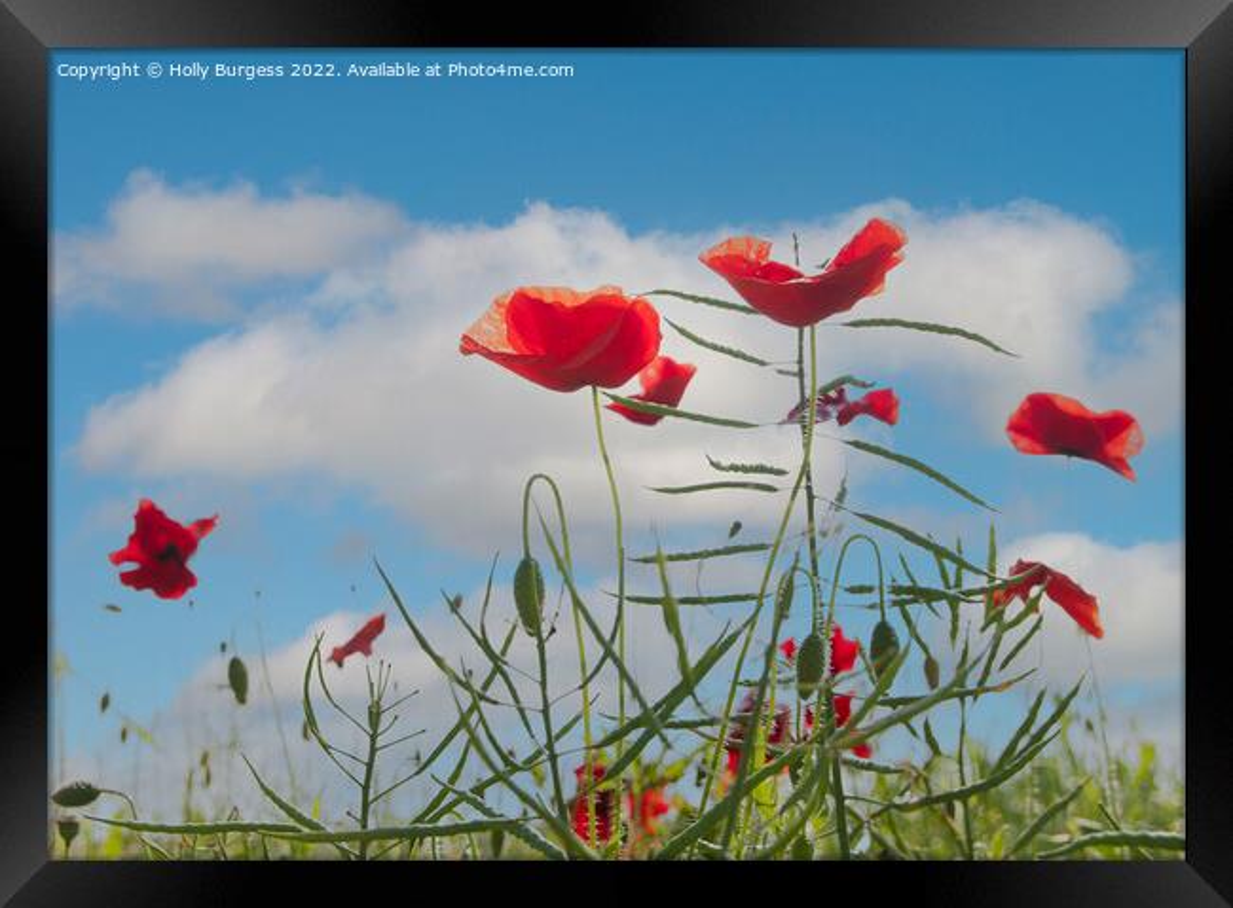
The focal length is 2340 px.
<question>The seed pod at pixel <530, 596>: how long? Use m. Return JSON.</question>
<answer>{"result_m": 0.025}</answer>
<question>Jaw opening for the seed pod at pixel <530, 596>? Use m. Return JSON.</question>
<answer>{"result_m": 0.009}</answer>
<question>How long is the red petal at pixel <809, 290> from one end to the other? Use m. Return JSON.</question>
<answer>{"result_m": 0.060}</answer>
<question>Now find how far the thin green stalk at pixel <755, 611> is from the red petal at pixel <809, 290>. Use m. Return JSON.</question>
<answer>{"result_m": 0.103}</answer>
<question>depth from camera for the red petal at pixel <809, 290>
Use m. Return JSON.</question>
<answer>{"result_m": 0.738}</answer>
